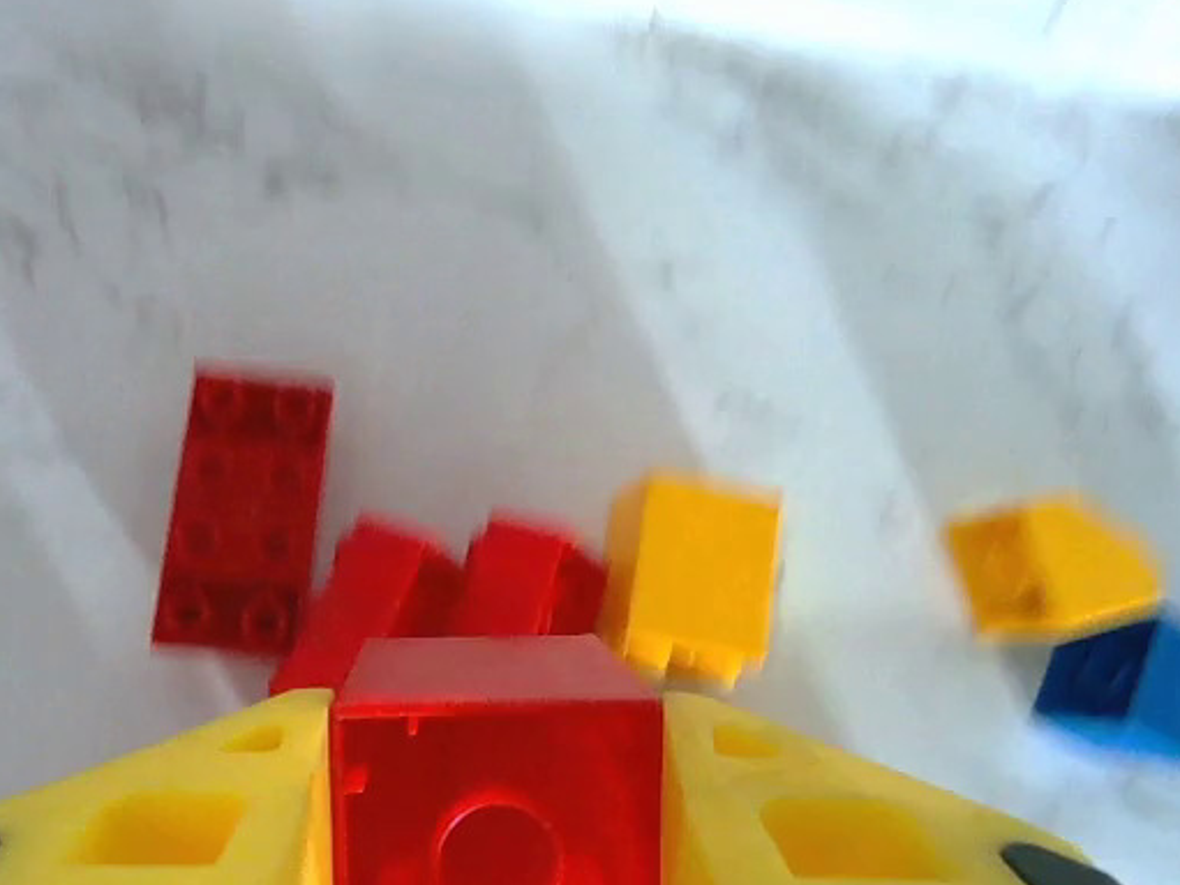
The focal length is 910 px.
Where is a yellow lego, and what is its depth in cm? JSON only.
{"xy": [689, 541], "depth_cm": 20.0}
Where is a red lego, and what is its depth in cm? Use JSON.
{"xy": [243, 525], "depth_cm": 19.7}
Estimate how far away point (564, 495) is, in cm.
23.1
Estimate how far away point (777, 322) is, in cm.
25.0
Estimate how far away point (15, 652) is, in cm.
20.5
